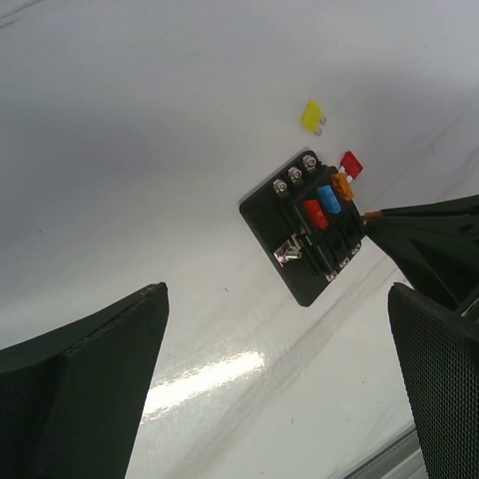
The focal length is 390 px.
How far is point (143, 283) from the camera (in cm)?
20.7
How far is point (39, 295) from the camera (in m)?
0.179
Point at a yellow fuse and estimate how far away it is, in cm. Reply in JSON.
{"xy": [313, 117], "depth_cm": 27.1}
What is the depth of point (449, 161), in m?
0.373
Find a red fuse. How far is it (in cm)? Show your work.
Position in the image: (311, 205)
Endpoints: (308, 200), (322, 228)
Apparent size = √((322 - 308)² + (228 - 200)²) = 31 px
Actual size ≈ 2.0 cm
Depth = focal length × actual size / apparent size = 390 × 2.0 / 31 = 25.2 cm
